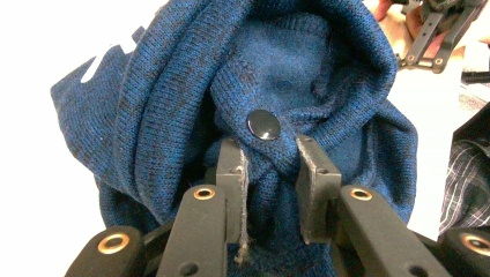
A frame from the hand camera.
1. On a mirror-reversed display of this view, which side of the black snap button at pixel column 264, row 125 would the blue knit show up on, right or left?
right
2. Which side edge of the image is the black snap button at pixel column 264, row 125 not nearer to than the blue knit, right or left?
left
